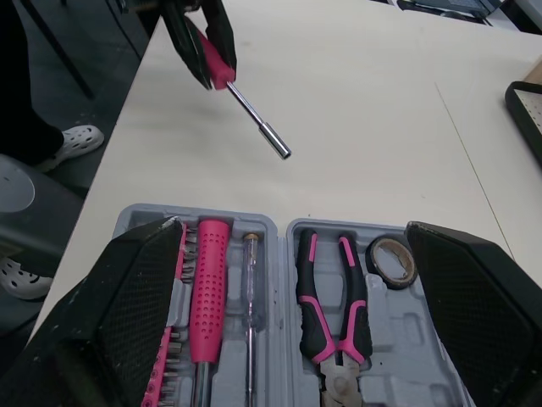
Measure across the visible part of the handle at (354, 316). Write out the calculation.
Actual span ≈ 9.4 cm
Opposite edges: (354, 239), (354, 359)
Span in the image = 359 - 239 = 120 px
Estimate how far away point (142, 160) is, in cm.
29.9
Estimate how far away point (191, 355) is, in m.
0.203
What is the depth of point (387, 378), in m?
0.222
